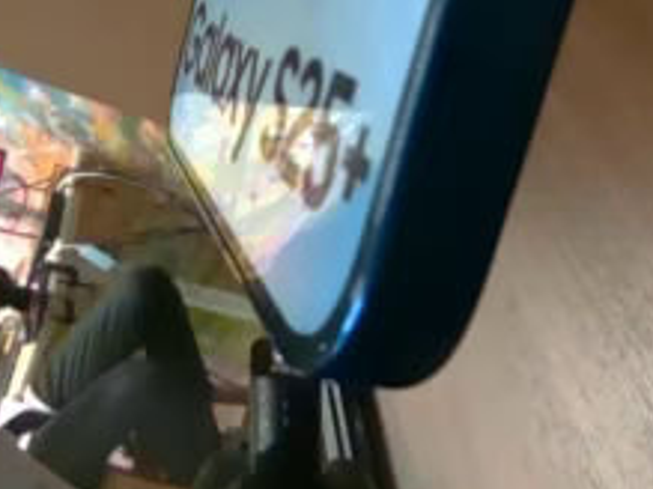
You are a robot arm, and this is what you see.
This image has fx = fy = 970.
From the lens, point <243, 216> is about 3.1 in away.
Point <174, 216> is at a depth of 109.2 in.
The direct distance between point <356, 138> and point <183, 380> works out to 75.5 in.
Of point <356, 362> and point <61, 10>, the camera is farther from point <61, 10>.
